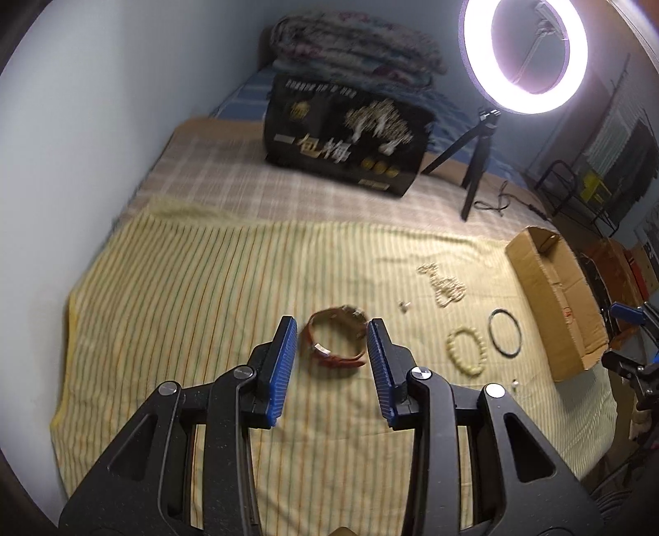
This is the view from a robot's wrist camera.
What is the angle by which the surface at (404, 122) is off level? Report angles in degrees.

71°

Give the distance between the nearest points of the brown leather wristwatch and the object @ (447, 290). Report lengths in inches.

4 inches

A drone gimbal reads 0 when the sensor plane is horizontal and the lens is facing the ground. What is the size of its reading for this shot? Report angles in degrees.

36°

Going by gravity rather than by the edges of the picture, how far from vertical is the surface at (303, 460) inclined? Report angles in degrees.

90°

